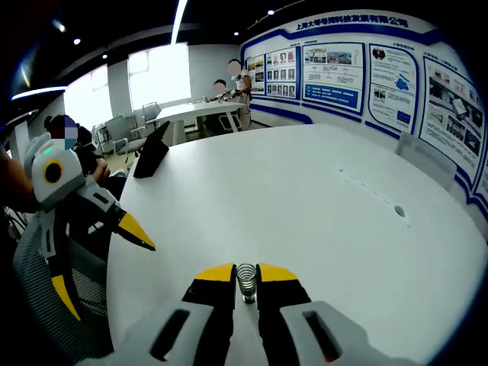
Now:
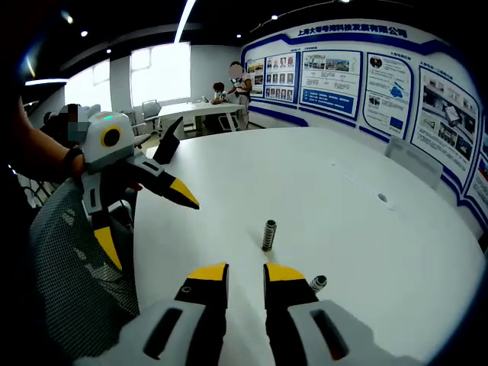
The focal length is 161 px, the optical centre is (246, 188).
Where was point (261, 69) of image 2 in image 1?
[261, 65]
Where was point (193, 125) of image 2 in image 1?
[194, 126]
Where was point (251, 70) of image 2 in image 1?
[251, 67]
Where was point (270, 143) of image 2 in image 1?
[268, 146]
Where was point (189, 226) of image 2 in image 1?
[162, 262]
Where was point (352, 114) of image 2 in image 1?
[357, 109]
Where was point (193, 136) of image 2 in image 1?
[192, 138]
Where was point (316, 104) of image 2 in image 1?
[319, 99]
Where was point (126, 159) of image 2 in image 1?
[77, 191]
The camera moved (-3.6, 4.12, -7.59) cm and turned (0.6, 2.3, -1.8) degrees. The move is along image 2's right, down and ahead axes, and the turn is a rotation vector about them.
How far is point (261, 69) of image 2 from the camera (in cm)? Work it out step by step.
In image 1: (261, 65)
Lens distortion: too large to triangulate
Depth by eye ~ 308.3 cm
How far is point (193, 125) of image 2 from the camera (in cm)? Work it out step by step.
In image 1: (194, 126)
Lens distortion: too large to triangulate
Depth by eye ~ 382.9 cm
